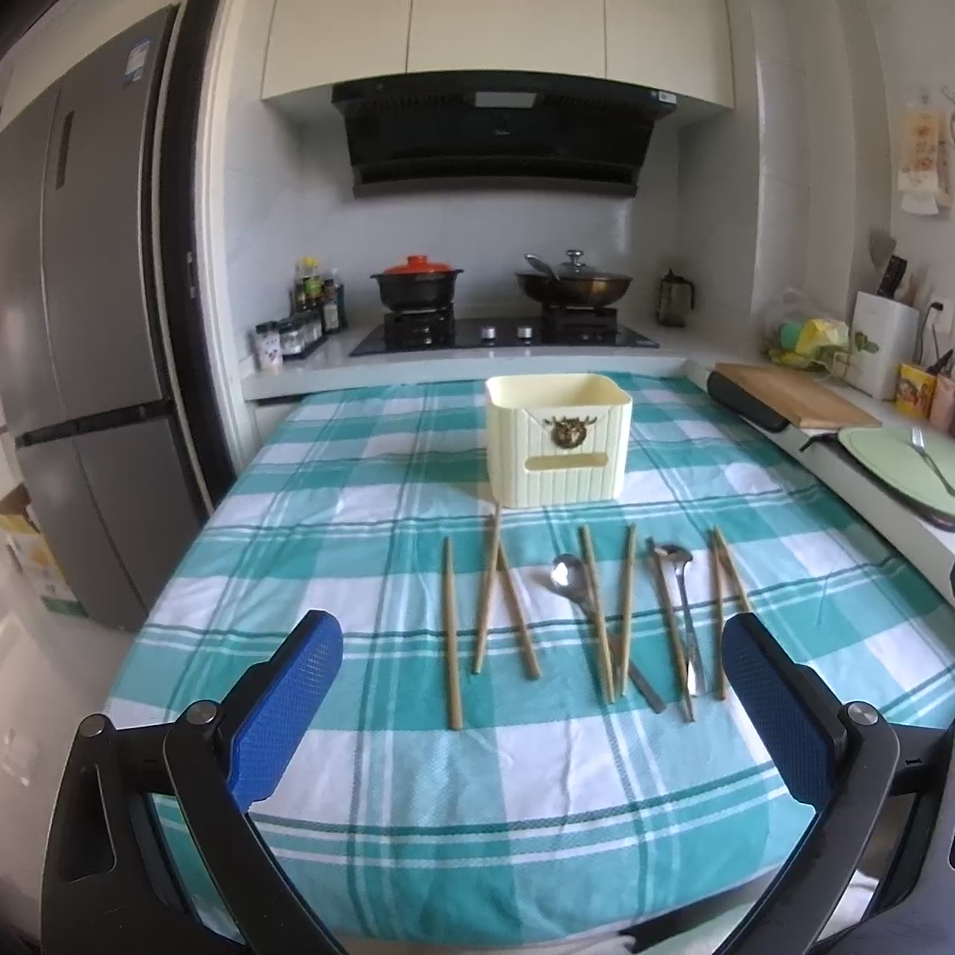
How wide should I open the fingers to get around the cream ribbed box at (559, 433), in centimetres?
Somewhere near 16.1 centimeters.
The cream ribbed box at (559, 433) and the stove at (559, 326): which is further from the camera?
Probably the stove.
How far is the stove at (559, 326) to the cream ribbed box at (559, 433), in centimetres?
Roughly 73.6 centimeters in a straight line.
How far away does the teal-and-white checked cloth at (571, 814) sit from the point where this was shot, in centimetres?
The camera is 22.1 centimeters from the teal-and-white checked cloth at (571, 814).
